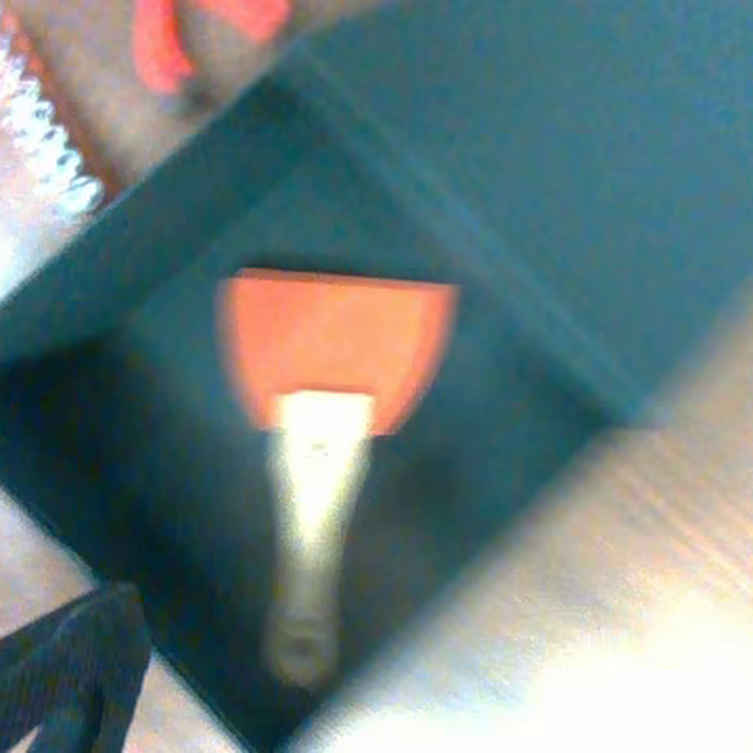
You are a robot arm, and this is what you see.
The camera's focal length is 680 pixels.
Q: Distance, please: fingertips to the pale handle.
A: 22.0 cm
